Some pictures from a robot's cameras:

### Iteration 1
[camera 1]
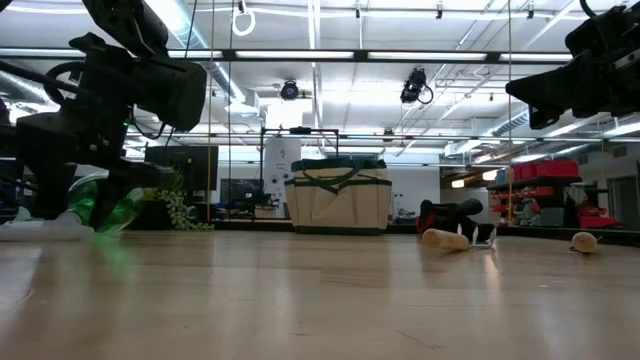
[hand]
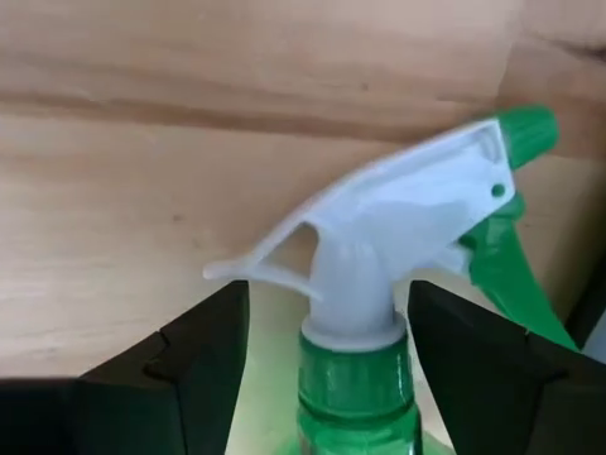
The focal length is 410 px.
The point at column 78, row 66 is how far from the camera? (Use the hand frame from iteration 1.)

It's about 82 millimetres away.

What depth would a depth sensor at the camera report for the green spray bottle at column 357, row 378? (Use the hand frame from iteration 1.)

I'd say 96 millimetres.


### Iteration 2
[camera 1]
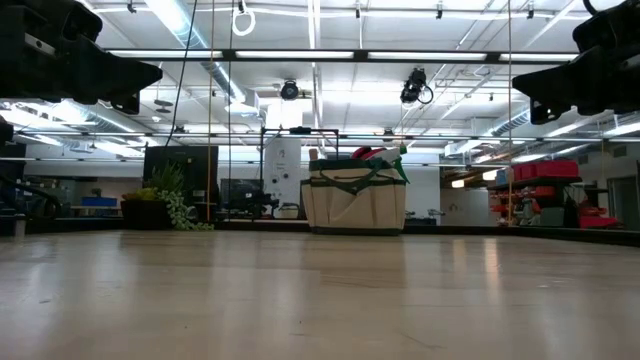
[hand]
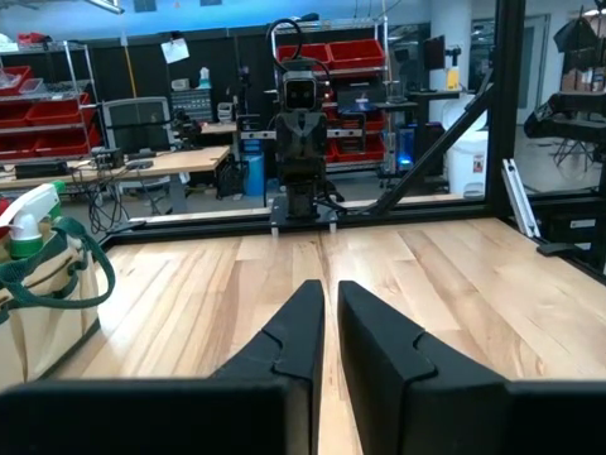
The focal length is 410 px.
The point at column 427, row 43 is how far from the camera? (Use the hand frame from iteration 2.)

I'd say 3875 millimetres.

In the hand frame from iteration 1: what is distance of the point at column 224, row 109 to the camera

Somewhere near 94 millimetres.

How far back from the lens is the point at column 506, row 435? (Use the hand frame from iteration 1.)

That's 66 millimetres.

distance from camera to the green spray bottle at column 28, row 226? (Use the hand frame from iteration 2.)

Depth: 411 millimetres.

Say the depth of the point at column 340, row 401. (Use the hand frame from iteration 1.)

About 97 millimetres from the camera.

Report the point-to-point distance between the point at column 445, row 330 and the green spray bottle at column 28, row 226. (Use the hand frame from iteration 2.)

approx 447 millimetres

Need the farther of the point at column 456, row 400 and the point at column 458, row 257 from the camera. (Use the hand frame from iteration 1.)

The point at column 458, row 257, I'd say.

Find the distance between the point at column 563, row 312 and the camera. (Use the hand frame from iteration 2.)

Looks like 452 millimetres.

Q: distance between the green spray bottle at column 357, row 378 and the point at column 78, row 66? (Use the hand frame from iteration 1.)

About 91 millimetres apart.

